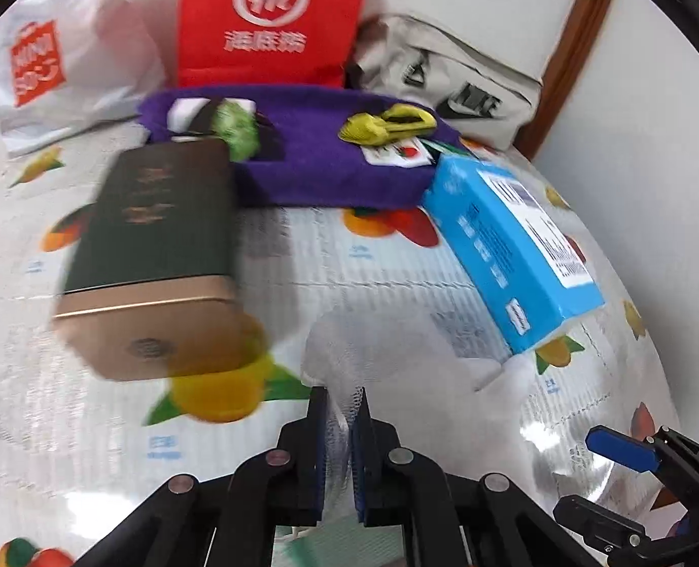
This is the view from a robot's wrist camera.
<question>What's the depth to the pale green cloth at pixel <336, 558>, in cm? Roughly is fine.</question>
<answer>approximately 10 cm</answer>
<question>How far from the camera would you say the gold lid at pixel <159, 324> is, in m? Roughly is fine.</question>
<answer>approximately 0.10 m</answer>
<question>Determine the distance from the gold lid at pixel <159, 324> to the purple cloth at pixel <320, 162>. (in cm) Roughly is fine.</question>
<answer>approximately 16 cm</answer>
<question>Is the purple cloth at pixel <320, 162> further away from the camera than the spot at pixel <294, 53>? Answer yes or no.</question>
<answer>no</answer>
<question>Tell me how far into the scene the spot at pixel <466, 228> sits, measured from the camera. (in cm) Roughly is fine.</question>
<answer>approximately 23 cm</answer>
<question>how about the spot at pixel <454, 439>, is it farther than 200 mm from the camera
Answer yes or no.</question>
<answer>no</answer>
